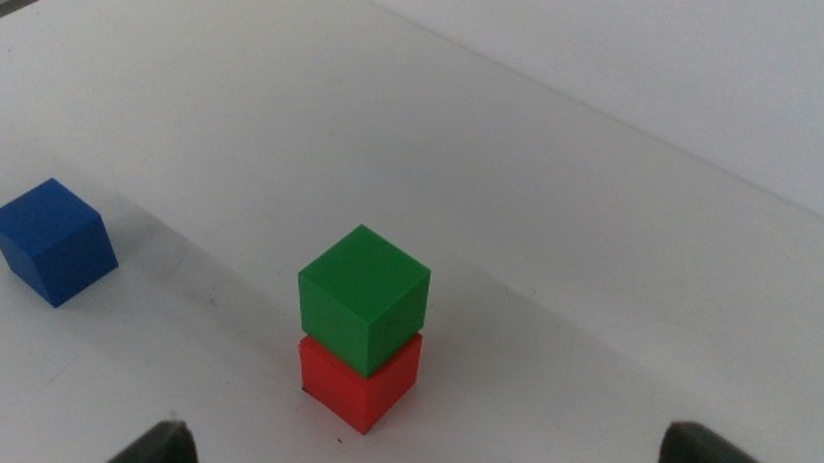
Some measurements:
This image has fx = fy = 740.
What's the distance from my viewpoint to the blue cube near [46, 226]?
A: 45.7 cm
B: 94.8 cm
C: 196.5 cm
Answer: A
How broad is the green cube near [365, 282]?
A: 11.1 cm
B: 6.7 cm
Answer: B
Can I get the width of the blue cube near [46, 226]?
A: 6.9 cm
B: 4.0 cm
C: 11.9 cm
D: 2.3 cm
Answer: A
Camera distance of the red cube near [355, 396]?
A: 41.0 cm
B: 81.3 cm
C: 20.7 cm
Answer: A
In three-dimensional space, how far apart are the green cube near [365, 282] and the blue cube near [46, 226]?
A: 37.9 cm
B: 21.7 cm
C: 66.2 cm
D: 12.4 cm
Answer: B
